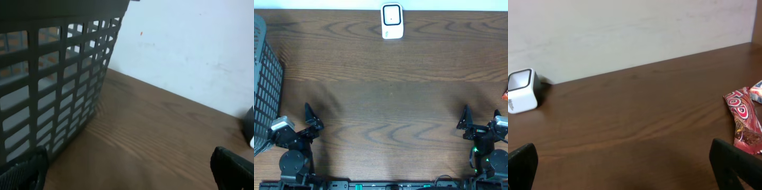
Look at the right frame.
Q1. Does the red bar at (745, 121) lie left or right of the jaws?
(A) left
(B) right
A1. B

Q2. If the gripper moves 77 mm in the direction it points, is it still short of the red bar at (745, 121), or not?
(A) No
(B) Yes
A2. B

